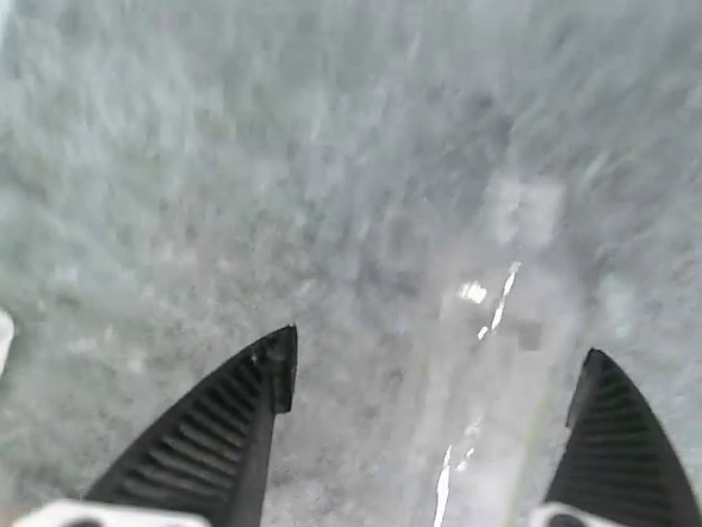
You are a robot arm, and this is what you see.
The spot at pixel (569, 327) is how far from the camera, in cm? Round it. Looks like 17 cm.
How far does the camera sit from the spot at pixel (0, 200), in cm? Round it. Depth: 15 cm.
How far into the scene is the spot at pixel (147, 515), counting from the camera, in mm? That's 76 mm.
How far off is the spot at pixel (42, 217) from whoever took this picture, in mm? Estimated at 155 mm.
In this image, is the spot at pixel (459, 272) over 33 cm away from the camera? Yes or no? no
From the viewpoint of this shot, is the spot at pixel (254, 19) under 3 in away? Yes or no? no
